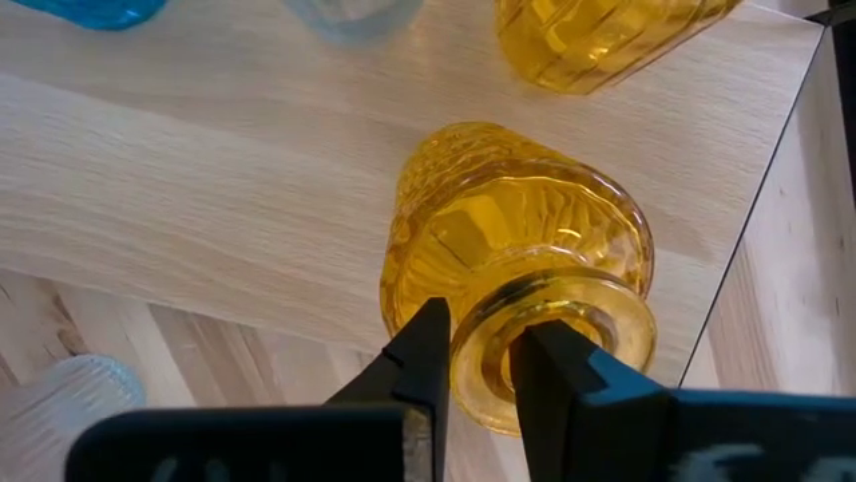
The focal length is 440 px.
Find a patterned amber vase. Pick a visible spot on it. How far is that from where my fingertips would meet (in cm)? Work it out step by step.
Where the fingertips would meet: pixel (478, 316), depth ≈ 10.9 cm
Patterned amber vase: pixel (515, 248), depth ≈ 10.6 cm
Ahead = object depth - fingertip depth = 10.6 - 10.9 = -0.3 cm
Right of the fingertips ≈ 0.9 cm
Down from the fingertips ≈ -1.7 cm
Total distance = √(ahead² + right² + down²) = √((-0.3)² + 0.9² + (-1.7)²) = 1.9 cm
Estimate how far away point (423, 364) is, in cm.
7.0
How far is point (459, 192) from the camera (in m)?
0.107
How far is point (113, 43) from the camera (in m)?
0.181
